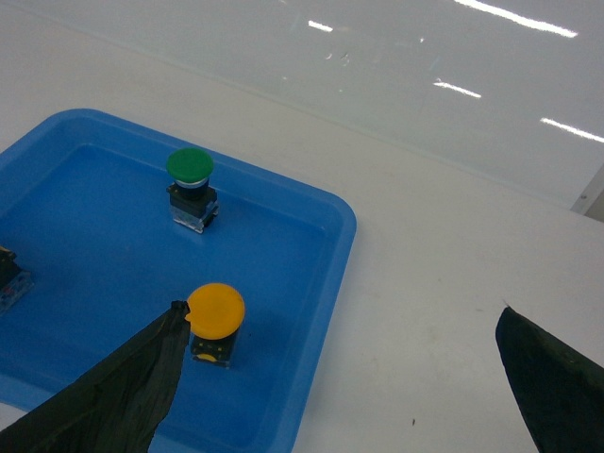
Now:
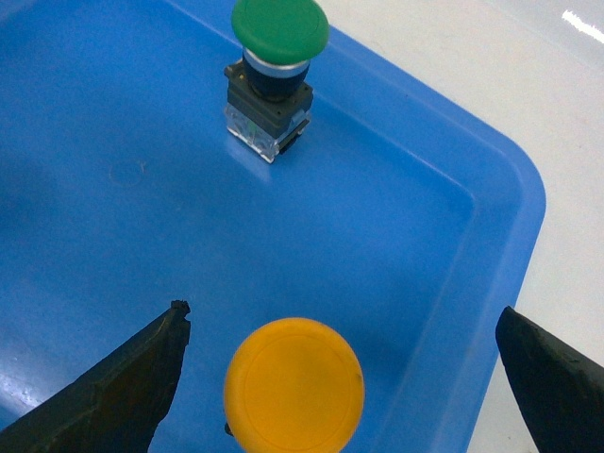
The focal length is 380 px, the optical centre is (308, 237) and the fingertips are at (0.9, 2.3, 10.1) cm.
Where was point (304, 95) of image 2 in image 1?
[211, 194]
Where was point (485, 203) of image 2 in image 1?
[329, 230]
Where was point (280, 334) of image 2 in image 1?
[204, 289]
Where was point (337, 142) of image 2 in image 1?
[240, 215]
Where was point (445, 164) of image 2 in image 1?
[304, 215]
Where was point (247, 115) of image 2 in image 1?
[183, 209]
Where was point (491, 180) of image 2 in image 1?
[329, 218]
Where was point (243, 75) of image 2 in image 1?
[177, 190]
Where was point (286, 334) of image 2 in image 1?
[206, 289]
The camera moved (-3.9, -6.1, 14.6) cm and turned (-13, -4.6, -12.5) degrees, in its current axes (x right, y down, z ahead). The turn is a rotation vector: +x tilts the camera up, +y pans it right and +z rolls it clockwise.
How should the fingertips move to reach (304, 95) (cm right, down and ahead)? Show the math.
Same point in image 1: (211, 194)
Lens distortion: small
Corrected for the turn = (211, 194) rotated by (13, 4.6, 12.5) degrees = (260, 87)
Shift in x = 260 − 304 = -44 px
Pixels from centre = 260 − 308 = -48 px
Depth = (focal length × move right − pixels from centre × move ahead) ÷ shift = (380 × (-3.9) − (-48) × 14.6) ÷ (-44) = (-1482 − (-700.8)) ÷ (-44) = -781.2 ÷ (-44) = 17.8 cm
Right of the camera = (x − centre x) × depth ÷ focal length = (304 − 308) × 17.8 ÷ 380 = -0.2 cm
Down from the camera = (y − centre y) × depth ÷ focal length = (95 − 237) × 17.8 ÷ 380 = -6.7 cm
From the fingertips = (right, down, depth) − fingertips = (-0.2, -6.7, 17.8) − (0.9, 2.3, 10.1) = (-1.1, -9.0, 7.7) cm
Would the fingertips close on that exact spot? no
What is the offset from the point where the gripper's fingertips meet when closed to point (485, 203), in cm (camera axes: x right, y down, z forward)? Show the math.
Same point in image 1: (329, 230)
Lens distortion: small
Corrected for the turn = (329, 230) rotated by (13, 4.6, 12.5) degrees = (371, 151)
Shift in x = 371 − 485 = -114 px
Pixels from centre = 371 − 308 = 63 px
Depth = (focal length × move right − pixels from centre × move ahead) ÷ shift = (380 × (-3.9) − 63 × 14.6) ÷ (-114) = (-1482 − 919.8) ÷ (-114) = -2401.8 ÷ (-114) = 21.1 cm
Right of the camera = (x − centre x) × depth ÷ focal length = (485 − 308) × 21.1 ÷ 380 = 9.8 cm
Down from the camera = (y − centre y) × depth ÷ focal length = (203 − 237) × 21.1 ÷ 380 = -1.9 cm
From the fingertips = (right, down, depth) − fingertips = (9.8, -1.9, 21.1) − (0.9, 2.3, 10.1) = (8.9, -4.2, 11.0) cm
Would the fingertips close on that exact spot? no
